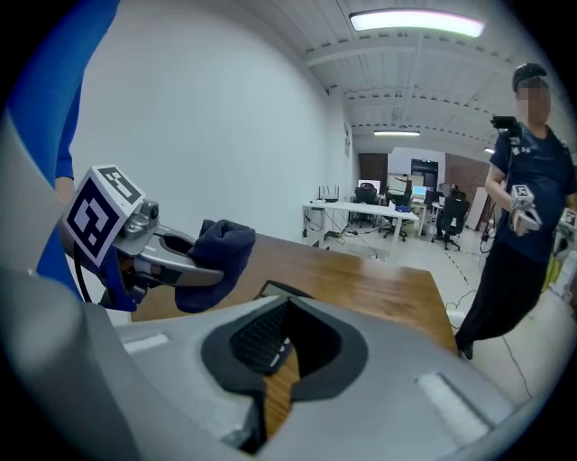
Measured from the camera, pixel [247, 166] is ninety centimetres away.
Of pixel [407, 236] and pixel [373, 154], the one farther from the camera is pixel [373, 154].
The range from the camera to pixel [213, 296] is sixteen centimetres.
